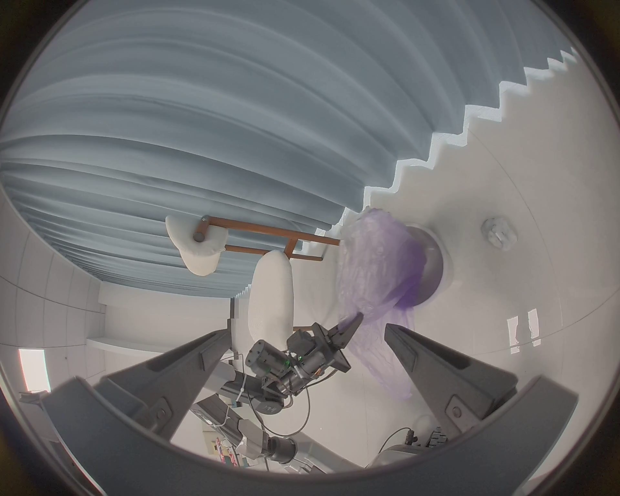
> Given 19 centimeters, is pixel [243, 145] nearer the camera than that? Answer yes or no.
No
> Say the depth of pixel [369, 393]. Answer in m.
About 0.591 meters
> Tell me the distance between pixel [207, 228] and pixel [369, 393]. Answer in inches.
About 36.2 inches
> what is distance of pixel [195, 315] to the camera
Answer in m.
About 2.833 meters
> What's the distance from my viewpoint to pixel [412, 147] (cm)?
About 50.5 centimeters
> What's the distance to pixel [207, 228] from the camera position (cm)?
About 39.7 centimeters
